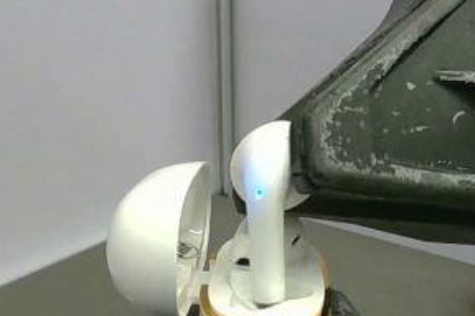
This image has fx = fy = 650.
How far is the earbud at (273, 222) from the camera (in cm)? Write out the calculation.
Physical size ~ 2.7 cm
Edge pixels: (257, 129), (285, 287)
Size in pixels = sqrt((285 - 257)**2 + (287 - 129)**2) = 160 px
Depth = focal length * physical size / size in pixels = 650 * 2.7 / 160 = 11.0 cm
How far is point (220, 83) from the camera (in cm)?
102.6
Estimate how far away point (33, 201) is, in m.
0.806
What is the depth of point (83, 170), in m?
0.858
